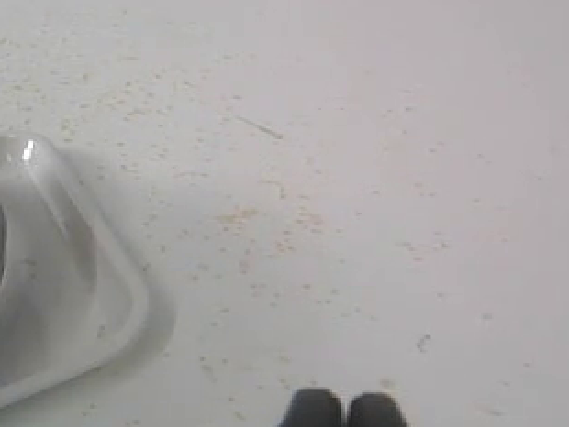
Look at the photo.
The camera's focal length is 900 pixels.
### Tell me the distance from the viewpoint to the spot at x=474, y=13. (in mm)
Roughly 585 mm from the viewpoint.

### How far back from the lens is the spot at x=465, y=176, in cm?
The camera is 43.5 cm from the spot at x=465, y=176.

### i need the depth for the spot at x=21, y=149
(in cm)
Approximately 47.7 cm.

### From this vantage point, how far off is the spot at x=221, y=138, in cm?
Roughly 48.7 cm.

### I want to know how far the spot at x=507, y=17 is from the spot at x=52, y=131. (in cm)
They're about 29.0 cm apart.

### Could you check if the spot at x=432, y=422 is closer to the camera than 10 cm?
no

